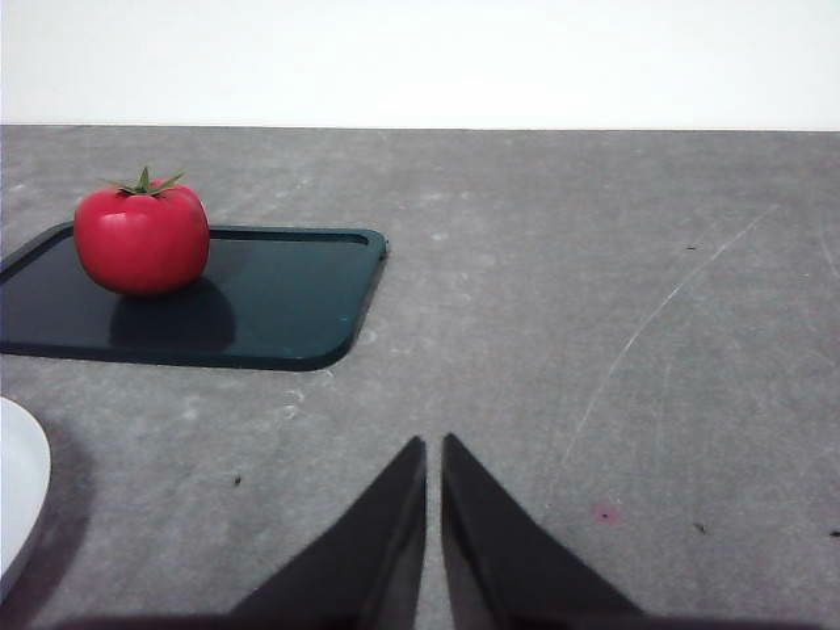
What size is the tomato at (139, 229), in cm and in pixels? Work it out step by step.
Real size ≈ 6.8 cm
Endpoints: (119, 185), (168, 290)
Apparent size = √((168 − 119)² + (290 − 185)²) = 116 px
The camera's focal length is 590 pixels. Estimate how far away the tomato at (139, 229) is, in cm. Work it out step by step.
Distance = focal length × real size / apparent size = 590 × 6.8 / 116 = 34.6 cm
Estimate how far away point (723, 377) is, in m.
0.313
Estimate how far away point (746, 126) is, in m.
0.645
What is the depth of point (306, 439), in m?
0.283
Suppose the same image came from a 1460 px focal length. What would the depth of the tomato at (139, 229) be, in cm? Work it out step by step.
Distance = focal length × real size / apparent size = 1460 × 6.8 / 116 = 85.6 cm
